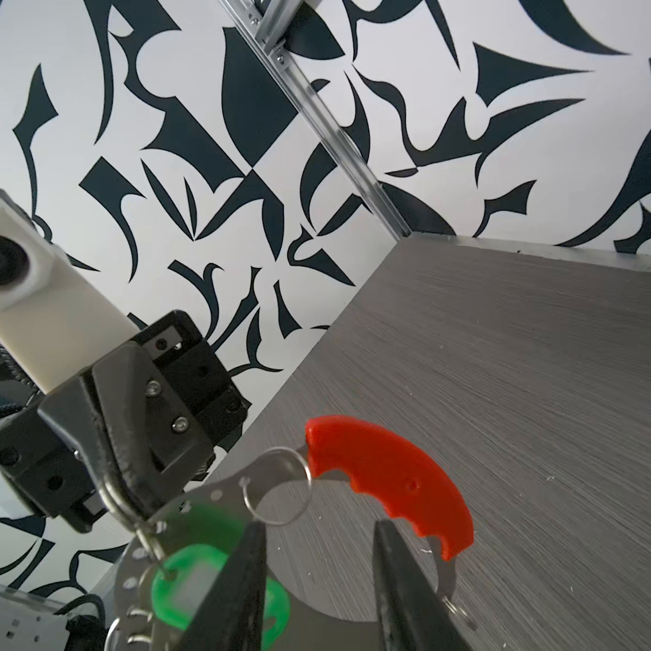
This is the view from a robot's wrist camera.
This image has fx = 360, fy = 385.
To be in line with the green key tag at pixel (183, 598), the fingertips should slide 40 mm left.
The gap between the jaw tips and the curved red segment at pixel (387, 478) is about 30 mm.
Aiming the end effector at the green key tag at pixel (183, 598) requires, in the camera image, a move down.
